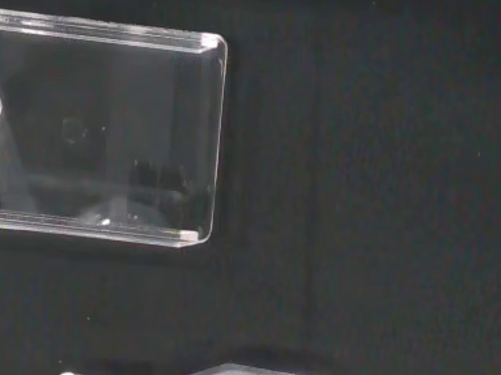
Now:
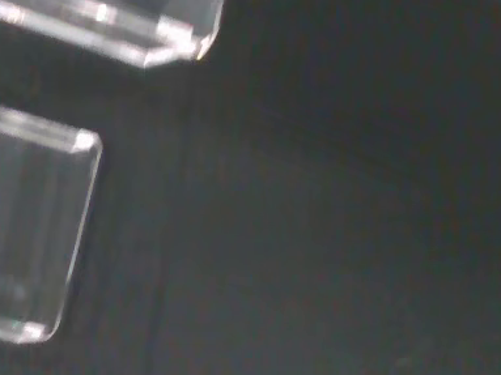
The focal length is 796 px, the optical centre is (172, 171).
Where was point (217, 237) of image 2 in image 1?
[364, 117]
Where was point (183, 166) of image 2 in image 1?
[318, 48]
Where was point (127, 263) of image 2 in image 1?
[272, 158]
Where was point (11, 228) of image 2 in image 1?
[151, 140]
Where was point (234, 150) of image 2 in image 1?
[372, 22]
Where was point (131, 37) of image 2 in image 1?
out of view
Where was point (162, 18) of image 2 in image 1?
out of view
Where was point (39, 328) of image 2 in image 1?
[195, 234]
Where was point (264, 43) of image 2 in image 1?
out of view
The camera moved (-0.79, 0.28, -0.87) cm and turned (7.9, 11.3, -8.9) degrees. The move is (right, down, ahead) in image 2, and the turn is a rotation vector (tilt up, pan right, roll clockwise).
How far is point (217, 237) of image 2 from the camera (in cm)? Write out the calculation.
Match in image 1: (364, 117)
Lens distortion: small
Corrected for the turn = (364, 117) rotated by (-7.9, -11.3, 8.9) degrees = (201, 244)
Disparity in x = 201 − 217 = -16 px
Pixels from centre = 201 − 172 = 29 px
Depth = (focal length × move right − pixels from centre × move ahead) / disparity = (796 × (-0.79) − 29 × (-0.87)) / (-16) = (-628.84 − (-25.23)) / (-16) = -603.61 / (-16) = 37.7 cm
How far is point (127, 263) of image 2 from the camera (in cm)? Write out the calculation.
Match in image 1: (272, 158)
Lens distortion: small
Corrected for the turn = (272, 158) rotated by (-7.9, -11.3, 8.9) degrees = (107, 271)
Disparity in x = 107 − 127 = -20 px
Pixels from centre = 107 − 172 = -65 px
Depth = (focal length × move right − pixels from centre × move ahead) / disparity = (796 × (-0.79) − (-65) × (-0.87)) / (-20) = (-628.84 − 56.55) / (-20) = -685.39 / (-20) = 34.3 cm
